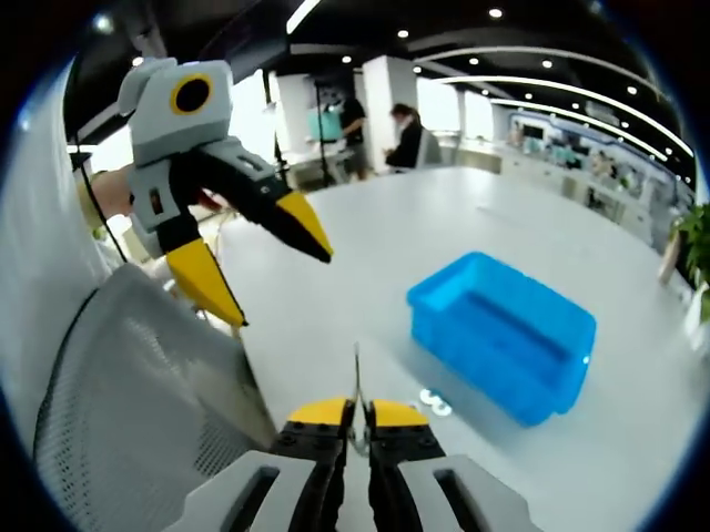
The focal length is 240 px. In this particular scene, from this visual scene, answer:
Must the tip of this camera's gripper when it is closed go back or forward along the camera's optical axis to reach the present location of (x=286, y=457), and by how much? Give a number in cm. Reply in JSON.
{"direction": "back", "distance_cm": 7.1}

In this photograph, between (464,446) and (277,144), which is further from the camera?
(277,144)

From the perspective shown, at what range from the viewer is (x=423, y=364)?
202 mm

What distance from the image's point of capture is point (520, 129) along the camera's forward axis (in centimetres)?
317.5

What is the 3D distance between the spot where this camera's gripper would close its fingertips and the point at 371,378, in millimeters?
74

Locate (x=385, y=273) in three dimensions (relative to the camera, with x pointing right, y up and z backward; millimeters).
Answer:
(38, 15, -323)

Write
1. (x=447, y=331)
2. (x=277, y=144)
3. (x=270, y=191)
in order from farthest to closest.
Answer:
(x=277, y=144), (x=447, y=331), (x=270, y=191)

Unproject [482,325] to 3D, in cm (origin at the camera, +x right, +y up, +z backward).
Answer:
(13.2, -4.4, -22.4)

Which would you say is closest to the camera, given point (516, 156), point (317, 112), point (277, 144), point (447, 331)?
point (447, 331)

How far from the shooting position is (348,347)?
227mm

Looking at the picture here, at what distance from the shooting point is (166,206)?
3.63 inches

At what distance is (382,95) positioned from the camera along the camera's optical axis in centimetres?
290.6

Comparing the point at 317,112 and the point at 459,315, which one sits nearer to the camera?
the point at 459,315

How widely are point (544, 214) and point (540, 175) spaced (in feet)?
6.761

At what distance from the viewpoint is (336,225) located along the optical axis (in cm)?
48.1

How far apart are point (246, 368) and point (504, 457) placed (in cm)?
26.1

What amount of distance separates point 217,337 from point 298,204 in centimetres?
17.1

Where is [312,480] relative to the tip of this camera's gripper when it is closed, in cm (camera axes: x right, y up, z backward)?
(-1.6, 1.1, 8.1)

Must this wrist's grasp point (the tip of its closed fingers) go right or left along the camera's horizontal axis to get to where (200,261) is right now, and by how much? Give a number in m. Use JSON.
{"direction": "left", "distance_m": 0.075}

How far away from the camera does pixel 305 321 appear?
0.262 meters

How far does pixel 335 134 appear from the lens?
164.7 cm

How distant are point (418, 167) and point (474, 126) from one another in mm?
4380

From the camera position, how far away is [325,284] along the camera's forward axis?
31.7 cm

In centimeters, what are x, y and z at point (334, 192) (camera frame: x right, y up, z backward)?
(-7.6, 30.0, -72.7)

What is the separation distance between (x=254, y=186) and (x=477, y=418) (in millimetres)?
235

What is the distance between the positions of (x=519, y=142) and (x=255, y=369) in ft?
18.274

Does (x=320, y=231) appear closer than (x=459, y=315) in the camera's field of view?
Yes
